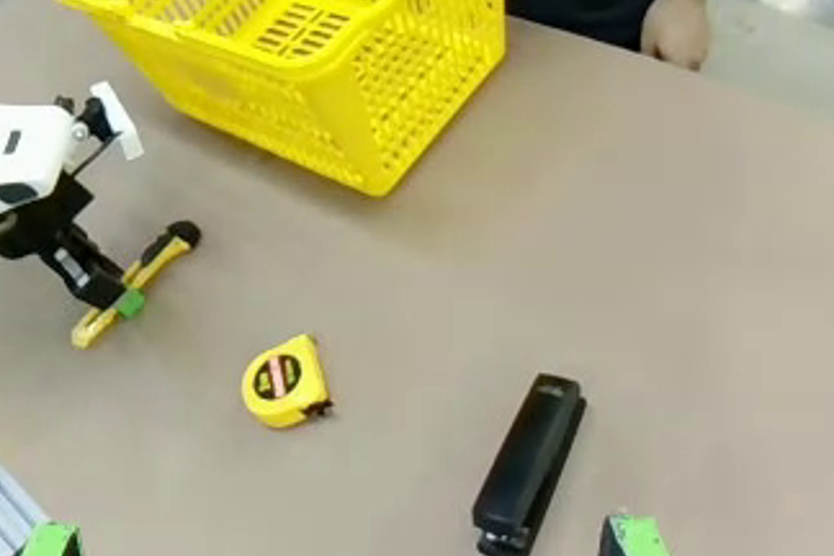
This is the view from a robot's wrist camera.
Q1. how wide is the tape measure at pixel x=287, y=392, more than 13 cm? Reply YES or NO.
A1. NO.

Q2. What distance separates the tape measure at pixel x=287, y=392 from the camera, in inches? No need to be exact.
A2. 26 in or so.

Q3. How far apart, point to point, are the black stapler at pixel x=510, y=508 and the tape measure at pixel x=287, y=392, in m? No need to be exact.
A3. My estimate is 0.19 m.

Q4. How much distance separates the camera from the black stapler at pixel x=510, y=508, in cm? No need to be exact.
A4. Around 54 cm.

